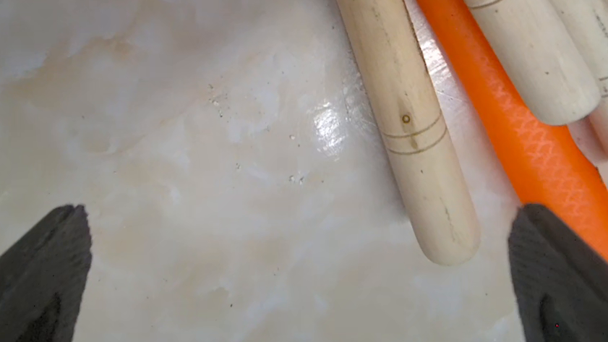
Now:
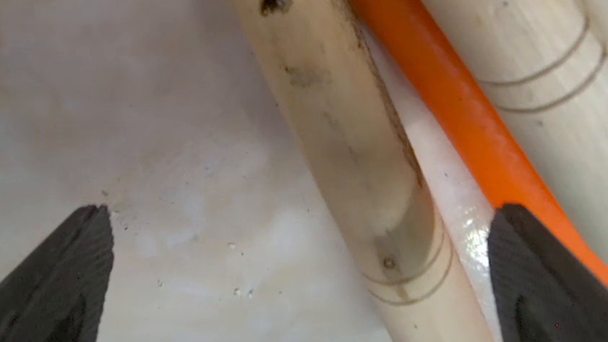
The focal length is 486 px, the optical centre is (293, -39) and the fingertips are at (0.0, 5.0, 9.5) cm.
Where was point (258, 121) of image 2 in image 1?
[320, 39]
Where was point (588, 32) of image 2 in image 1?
out of view
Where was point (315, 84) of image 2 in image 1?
out of view
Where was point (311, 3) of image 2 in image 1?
out of view
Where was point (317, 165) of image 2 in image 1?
[363, 49]
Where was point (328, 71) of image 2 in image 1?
out of view
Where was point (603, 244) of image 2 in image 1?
[533, 93]
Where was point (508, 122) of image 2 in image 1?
[477, 16]
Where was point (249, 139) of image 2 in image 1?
[313, 52]
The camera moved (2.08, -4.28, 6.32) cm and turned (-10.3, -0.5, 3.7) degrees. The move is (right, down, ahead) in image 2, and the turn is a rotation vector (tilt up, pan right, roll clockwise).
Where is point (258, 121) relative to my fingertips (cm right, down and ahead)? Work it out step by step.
Match in image 1: (320, 39)
Lens distortion: small
With the camera's turn undone = (320, 39) rotated by (10.3, 0.5, -3.7) degrees = (326, -51)
Shift in y = -51 - 121 = -172 px
Pixels from centre = -51 - (-39) = -12 px
Depth = (focal length * move down - pixels from centre * move ahead) / shift = (486 * (-4.28) - (-12) * 6.32) / (-172) = (-2080.08 - (-75.84)) / (-172) = -2004.24 / (-172) = 11.7 cm
Right of the camera ~ -0.8 cm
Down from the camera ~ 3.6 cm
From the fingertips = (right, down, depth) - fingertips = (-0.8, 3.6, 11.7) - (0.0, 5.0, 9.5) = (-0.8, -1.4, 2.2) cm
Between the fingers? no
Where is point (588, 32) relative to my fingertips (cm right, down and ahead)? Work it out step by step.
Match in image 1: out of view, so can't triangulate
Depth ~ 8.2 cm
Right of the camera = (x - centre x) * depth / focal length = (588 - 293) * 8.2 / 486 = 5.0 cm
Down from the camera = (y - centre y) * depth / focal length = (32 - (-39)) * 8.2 / 486 = 1.2 cm
From the fingertips = (right, down, depth) - fingertips = (5.0, 1.2, 8.2) - (0.0, 5.0, 9.5) = (5.0, -3.8, -1.3) cm
Between the fingers? no
